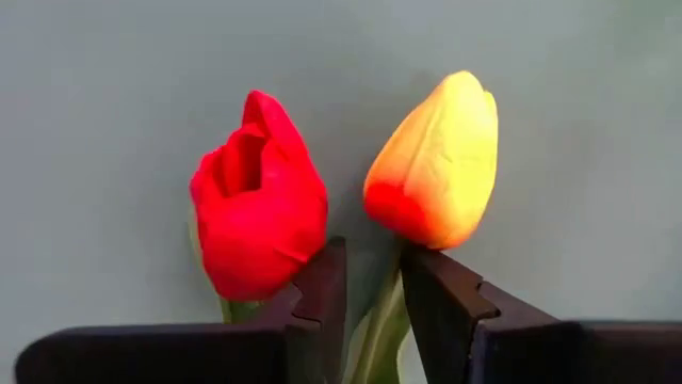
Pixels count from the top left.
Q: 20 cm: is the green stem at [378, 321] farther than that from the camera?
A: no
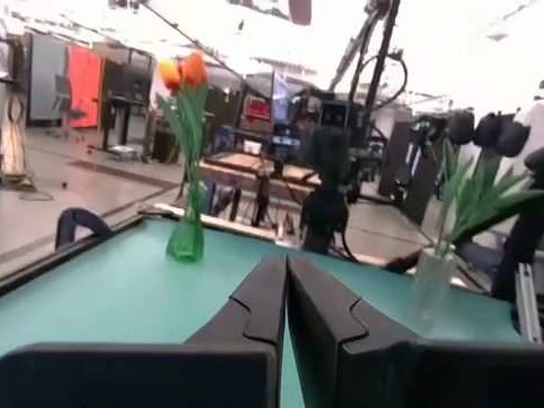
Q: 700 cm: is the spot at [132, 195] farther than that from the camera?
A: no
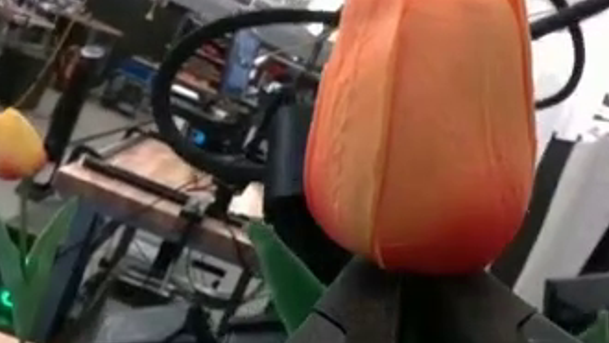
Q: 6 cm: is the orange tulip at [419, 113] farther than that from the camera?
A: yes
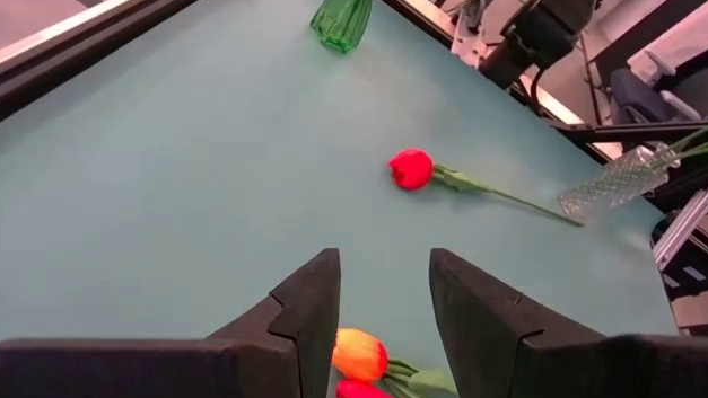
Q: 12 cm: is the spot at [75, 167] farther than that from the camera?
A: yes
